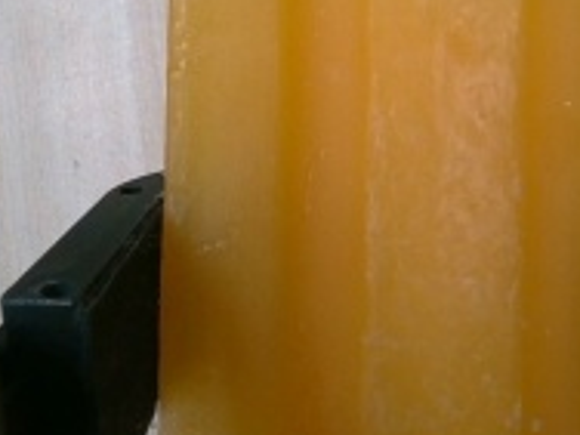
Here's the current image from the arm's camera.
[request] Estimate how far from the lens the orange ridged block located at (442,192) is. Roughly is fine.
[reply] Approx. 0.08 m.
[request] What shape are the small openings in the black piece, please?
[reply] Round.
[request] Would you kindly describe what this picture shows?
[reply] It is a close-up of an orange, ridged, slightly translucent object with a black piece beside its left edge, against a pale wood-like surface.
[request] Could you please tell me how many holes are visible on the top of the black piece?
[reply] Two holes.
